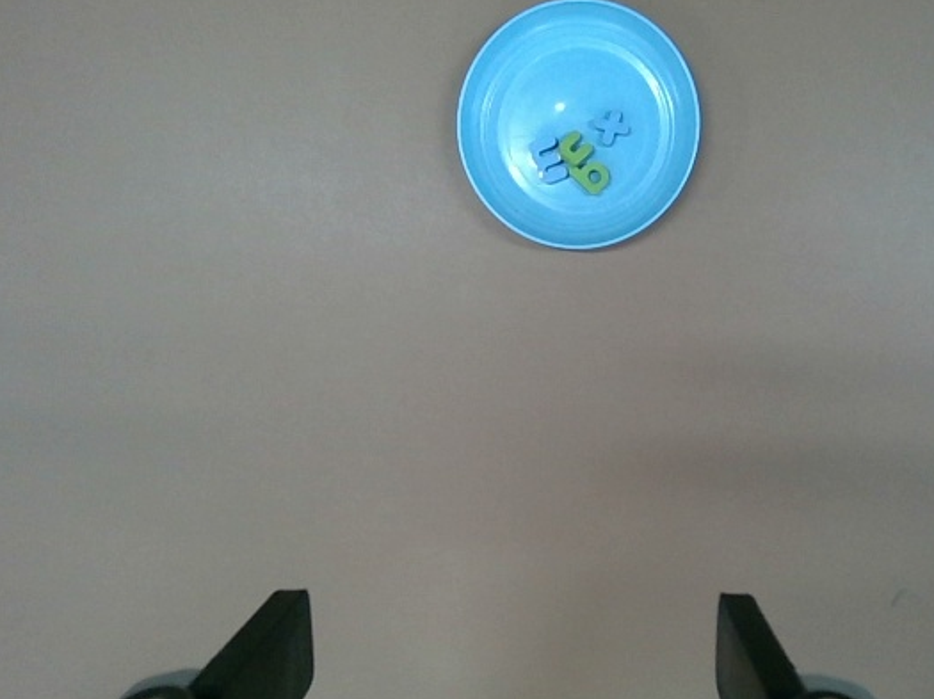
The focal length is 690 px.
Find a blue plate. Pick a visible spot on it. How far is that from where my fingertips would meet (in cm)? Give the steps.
Where the fingertips would meet: pixel (514, 632), depth ≈ 16.4 cm
Blue plate: pixel (577, 111), depth ≈ 58.1 cm
Forward = object depth − fingertip depth = 58.1 − 16.4 = 41.7 cm
Right of the fingertips ≈ 2.7 cm
Down from the fingertips ≈ -28.3 cm
Distance = √(forward² + right² + down²) = √(41.7² + 2.7² + (-28.3)²) = 50.5 cm
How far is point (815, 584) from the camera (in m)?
0.65
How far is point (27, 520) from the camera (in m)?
0.65
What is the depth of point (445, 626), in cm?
66.2
